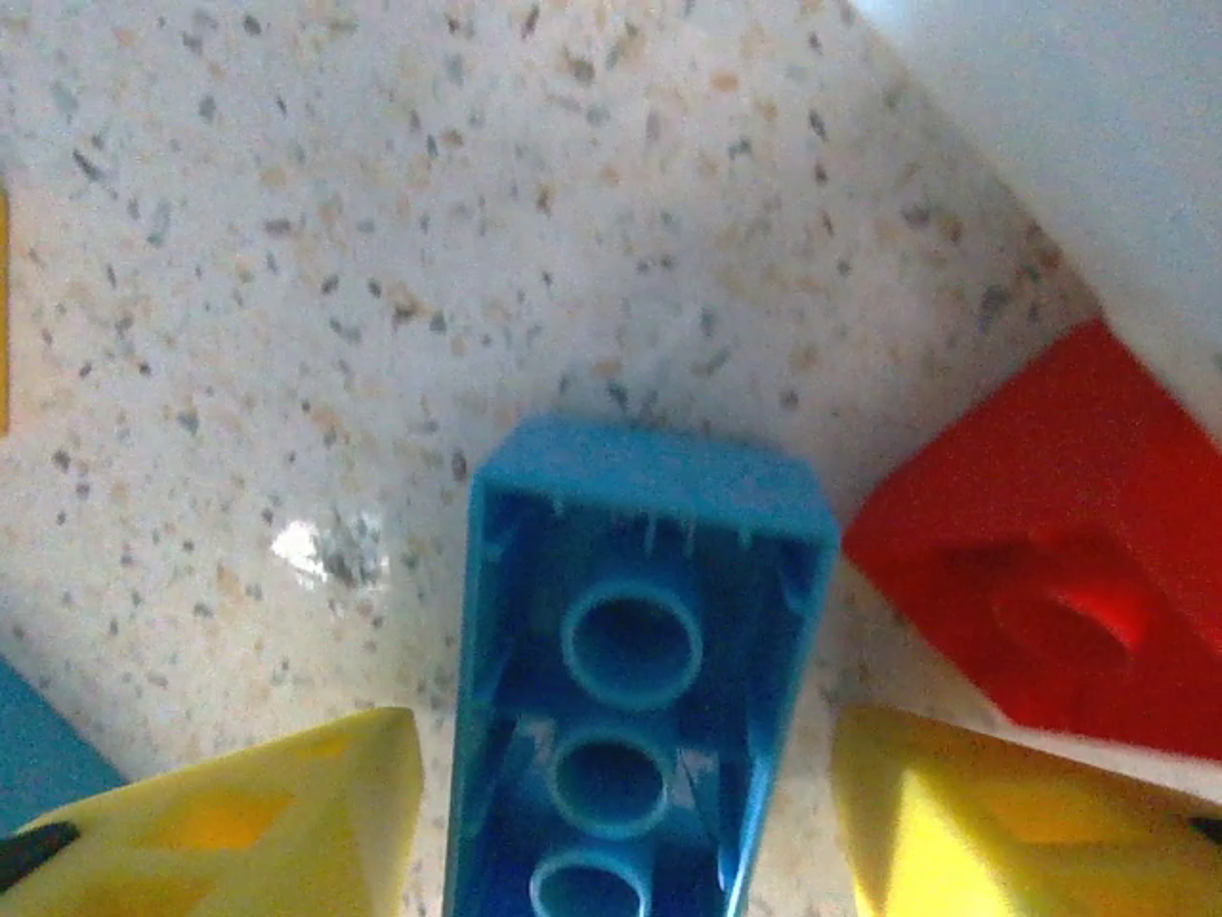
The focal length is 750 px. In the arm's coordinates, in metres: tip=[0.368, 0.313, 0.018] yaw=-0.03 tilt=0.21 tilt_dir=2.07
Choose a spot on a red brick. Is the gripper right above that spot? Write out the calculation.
Red brick: pixel (1041, 574)
Spot straight below the gripper: (624, 743)
Offset right in the picture ≈ 0.040 m
Offset up in the picture ≈ 0.031 m
Picture right, in the arm's axes = (cos(yaw), sin(yaw)) = (cos(-0.03), sin(-0.03)) = (1.000, -0.030)
Picture up, in the arm's axes = (-sin(yaw), cos(yaw)) = (0.030, 1.000)
Move = offset right × picture right + offset up × picture up = 0.040 × (1.000, -0.030) + 0.031 × (0.030, 1.000) = (0.041, 0.030) m
Target = tip + move = (0.368, 0.313) + (0.041, 0.030) = (0.409, 0.343) m
Length of the move = √(0.041² + 0.030²) = 0.051 m
Lined up (within 0.02 m)? 0.051 ≥ 0.02, so no
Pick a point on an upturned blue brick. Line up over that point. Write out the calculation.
Upturned blue brick: pixel (631, 650)
Spot straight below the gripper: (624, 743)
Offset right in the picture ≈ 0.002 m
Offset up in the picture ≈ 0.020 m
Picture right, in the arm's axes = (cos(yaw), sin(yaw)) = (cos(-0.03), sin(-0.03)) = (1.000, -0.030)
Picture up, in the arm's axes = (-sin(yaw), cos(yaw)) = (0.030, 1.000)
Move = offset right × picture right + offset up × picture up = 0.002 × (1.000, -0.030) + 0.020 × (0.030, 1.000) = (0.003, 0.020) m
Target = tip + move = (0.368, 0.313) + (0.003, 0.020) = (0.371, 0.333) m
Length of the move = √(0.003² + 0.020²) = 0.02022 m
Already lined up (within 0.02 m)? 0.02022 ≥ 0.02, so no
